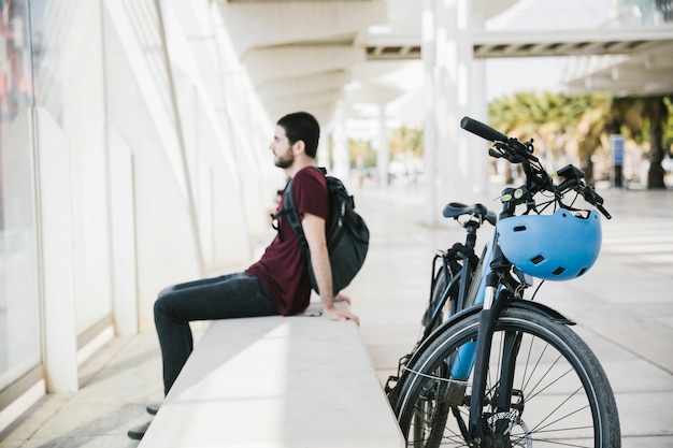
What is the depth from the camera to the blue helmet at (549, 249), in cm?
252.0
